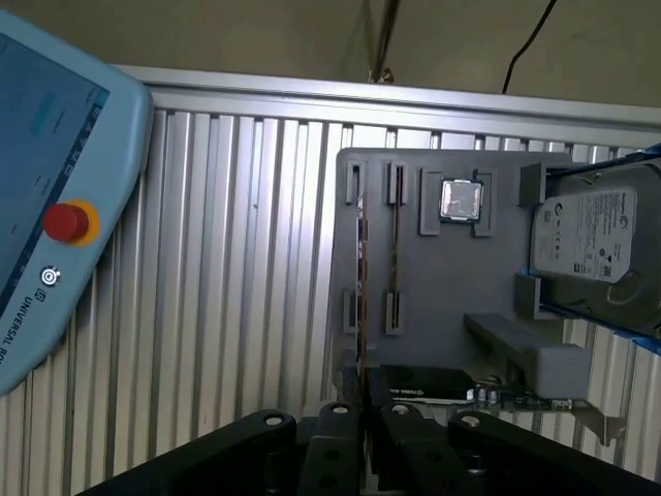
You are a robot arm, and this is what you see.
straight-line distance the square processor chip at x=461, y=199 to the spot at x=85, y=364 (inches): 14.5
3D distance between the silver hard drive at x=583, y=237 and the spot at x=403, y=35 (inches): 37.9
spatial distance the spot at x=389, y=398 to the spot at x=404, y=360 (inches): 9.6
measured depth of the silver hard drive at x=583, y=237 (inches): 11.2
the spot at x=85, y=364 observed depth (inches): 14.7
